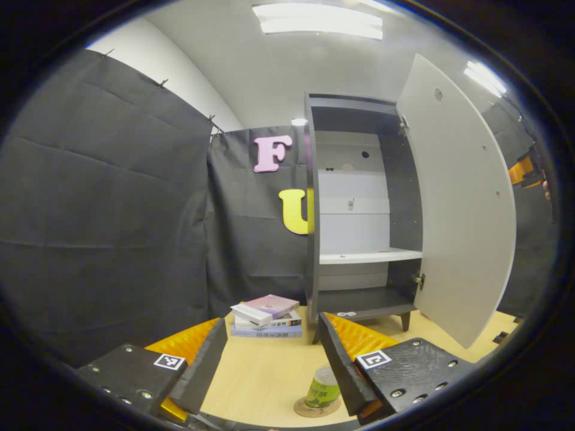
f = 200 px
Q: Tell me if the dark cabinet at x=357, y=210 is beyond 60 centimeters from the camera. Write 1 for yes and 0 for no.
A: 1
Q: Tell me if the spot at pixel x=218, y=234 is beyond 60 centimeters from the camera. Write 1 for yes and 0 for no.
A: 1
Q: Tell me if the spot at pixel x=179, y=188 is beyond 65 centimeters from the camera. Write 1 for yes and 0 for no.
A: 1
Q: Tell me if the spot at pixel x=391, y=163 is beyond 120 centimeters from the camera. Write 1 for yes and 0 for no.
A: 0
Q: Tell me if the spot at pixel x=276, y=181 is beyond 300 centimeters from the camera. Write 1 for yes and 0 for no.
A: 0
